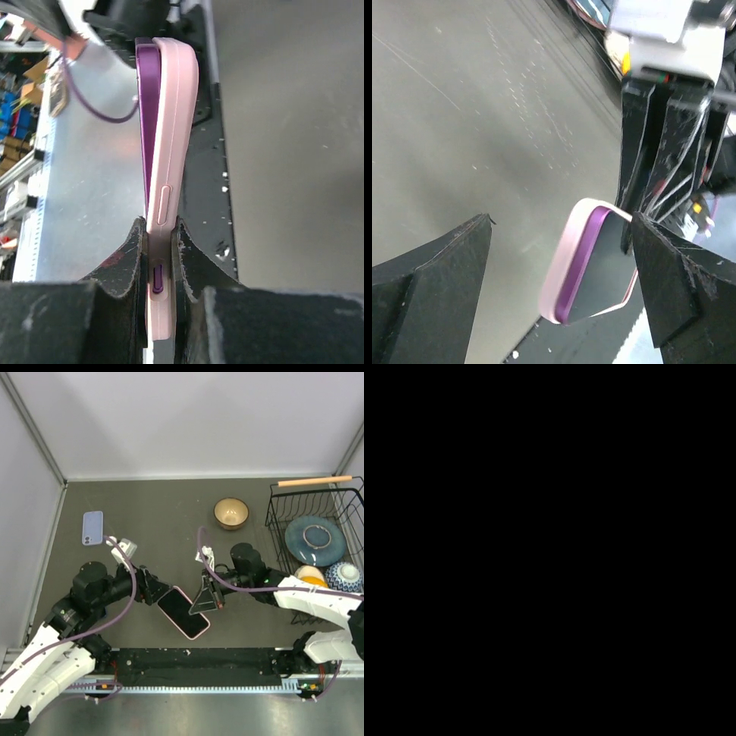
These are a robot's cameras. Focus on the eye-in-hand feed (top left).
Looking through the camera, the point at (280, 322) is about 32 mm away.
The estimated depth of the phone case at pixel (174, 136) from the camera is 102 mm.
Between the point at (257, 136) and the point at (72, 121), the lens is nearest to the point at (257, 136).
Ranking the point at (349, 94) and the point at (0, 267) by depth, the farther comes out as the point at (0, 267).
The point at (241, 263) sits 294 mm from the camera.
